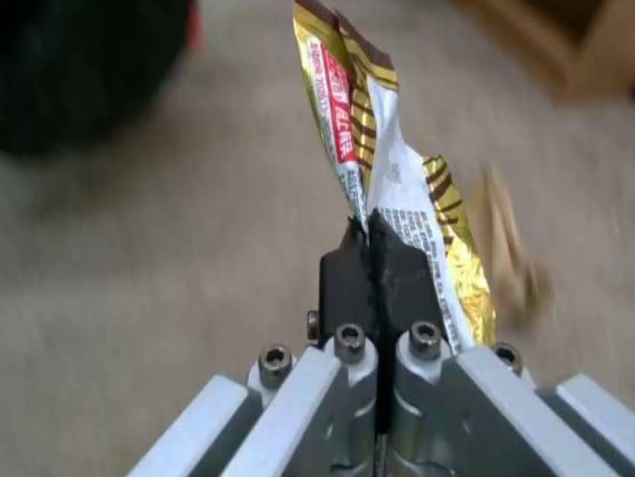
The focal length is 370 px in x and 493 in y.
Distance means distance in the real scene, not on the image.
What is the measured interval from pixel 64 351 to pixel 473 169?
0.596m

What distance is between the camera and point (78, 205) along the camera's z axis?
1.372 feet

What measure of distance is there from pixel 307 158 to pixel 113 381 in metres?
0.332

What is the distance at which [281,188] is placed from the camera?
502 mm

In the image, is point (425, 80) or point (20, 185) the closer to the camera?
point (20, 185)

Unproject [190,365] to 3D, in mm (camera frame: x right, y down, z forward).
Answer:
(-116, 88, 344)

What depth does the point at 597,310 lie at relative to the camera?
49.7cm

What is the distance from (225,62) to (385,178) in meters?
0.568

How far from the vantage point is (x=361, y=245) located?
0.129 meters

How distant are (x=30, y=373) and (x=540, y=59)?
40.63 inches

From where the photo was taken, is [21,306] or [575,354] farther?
[575,354]

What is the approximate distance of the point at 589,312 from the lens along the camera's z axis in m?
0.490

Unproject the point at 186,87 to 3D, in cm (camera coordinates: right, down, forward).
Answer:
(-20.3, -17.6, 58.5)

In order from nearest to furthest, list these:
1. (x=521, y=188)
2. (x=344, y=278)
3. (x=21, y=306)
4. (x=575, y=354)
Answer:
(x=344, y=278) < (x=21, y=306) < (x=575, y=354) < (x=521, y=188)

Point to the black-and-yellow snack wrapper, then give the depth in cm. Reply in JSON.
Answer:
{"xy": [376, 144], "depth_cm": 14.7}

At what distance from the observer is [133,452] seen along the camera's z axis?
11.68 inches

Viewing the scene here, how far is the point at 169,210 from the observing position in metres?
0.441

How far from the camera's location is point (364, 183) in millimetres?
142
